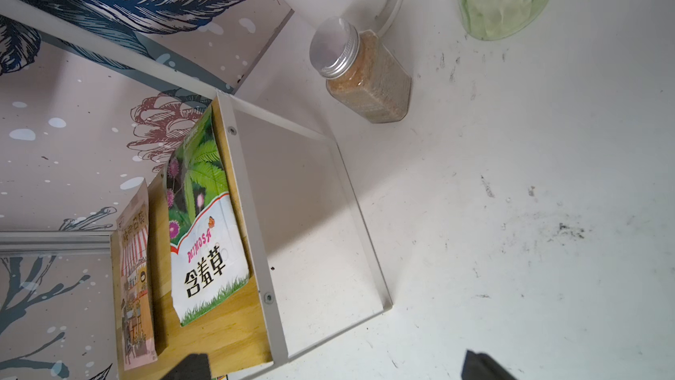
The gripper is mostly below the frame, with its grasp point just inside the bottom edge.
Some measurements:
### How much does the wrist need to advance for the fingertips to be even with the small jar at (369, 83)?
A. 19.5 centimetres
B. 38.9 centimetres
A

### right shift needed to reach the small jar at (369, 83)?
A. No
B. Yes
B

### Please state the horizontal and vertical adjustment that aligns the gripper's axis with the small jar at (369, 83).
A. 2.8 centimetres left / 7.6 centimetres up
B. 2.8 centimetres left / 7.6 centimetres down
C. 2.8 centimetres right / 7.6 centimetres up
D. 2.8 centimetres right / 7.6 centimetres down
C

